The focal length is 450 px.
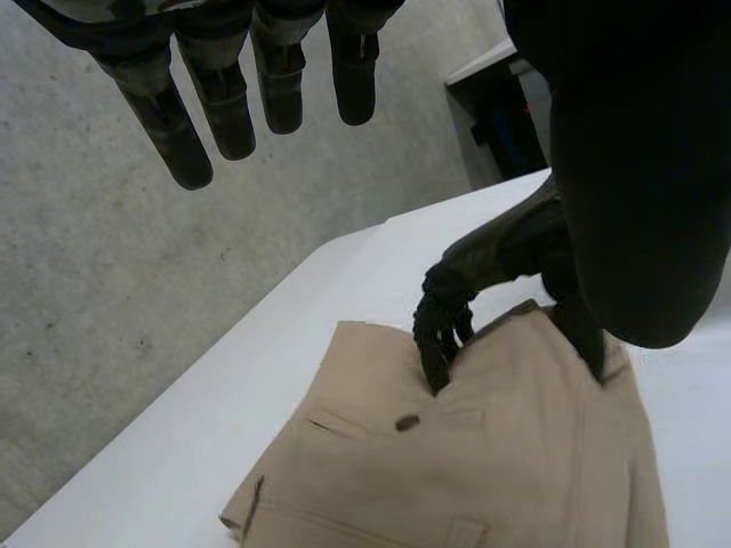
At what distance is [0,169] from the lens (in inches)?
21.74

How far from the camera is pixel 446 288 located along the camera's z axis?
0.294m

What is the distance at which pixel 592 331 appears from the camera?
0.823 ft

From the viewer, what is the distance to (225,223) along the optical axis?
2.626 feet

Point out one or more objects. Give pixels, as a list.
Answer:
- garment (503, 457)

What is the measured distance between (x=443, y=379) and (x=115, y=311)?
0.518 meters

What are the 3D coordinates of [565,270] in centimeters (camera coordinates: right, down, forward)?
(11.2, -0.4, 25.1)

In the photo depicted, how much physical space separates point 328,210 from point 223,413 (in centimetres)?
61.5

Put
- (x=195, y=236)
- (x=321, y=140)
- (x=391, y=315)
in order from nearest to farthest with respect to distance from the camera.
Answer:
(x=391, y=315)
(x=195, y=236)
(x=321, y=140)

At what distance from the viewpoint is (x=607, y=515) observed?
0.671 feet

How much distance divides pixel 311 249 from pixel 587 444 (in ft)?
2.563

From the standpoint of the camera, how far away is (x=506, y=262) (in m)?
0.264

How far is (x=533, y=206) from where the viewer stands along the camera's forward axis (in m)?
0.252

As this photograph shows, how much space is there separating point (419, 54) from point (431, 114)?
21.8 centimetres

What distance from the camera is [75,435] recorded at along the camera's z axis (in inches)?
22.27

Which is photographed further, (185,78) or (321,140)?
(321,140)

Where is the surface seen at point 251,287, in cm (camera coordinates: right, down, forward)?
(-21.0, 1.7, 82.2)
